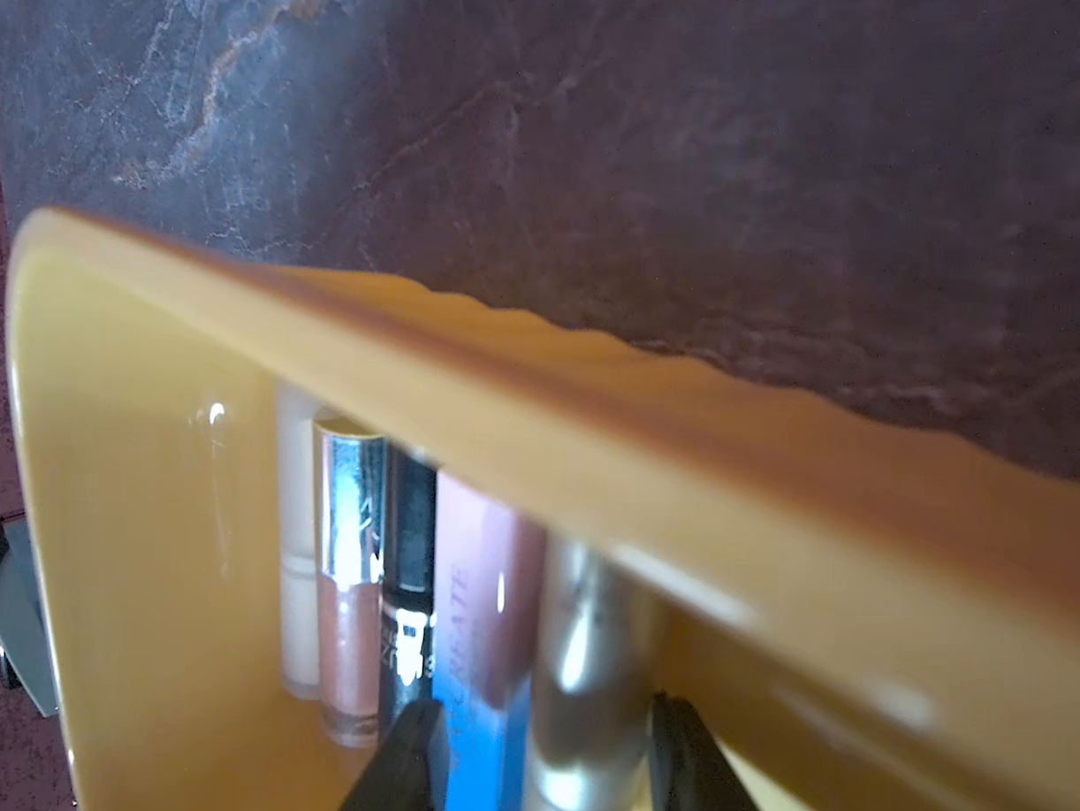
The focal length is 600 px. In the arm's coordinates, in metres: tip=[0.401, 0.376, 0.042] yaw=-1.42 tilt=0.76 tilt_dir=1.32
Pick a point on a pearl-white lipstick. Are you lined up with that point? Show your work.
Pearl-white lipstick: pixel (579, 707)
Spot straight below the gripper: (546, 735)
Error right in the picture: about 0.006 m
Error up in the picture: about 0.007 m
Picture right, in the arm's axes = (cos(yaw), sin(yaw)) = (cos(-1.42), sin(-1.42)) = (0.150, -0.989)
Picture up, in the arm's axes = (-sin(yaw), cos(yaw)) = (0.989, 0.150)
Move = error right * picture right + error up * picture up = 0.006 * (0.150, -0.989) + 0.007 * (0.989, 0.150) = (0.008, -0.005) m
Target = tip + move = (0.401, 0.376) + (0.008, -0.005) = (0.409, 0.371) m
Length of the move = sqrt(0.008^2 + (-0.005)^2) = 0.009 m
Lined up (within 0.02 m)? 0.009 < 0.02, so yes
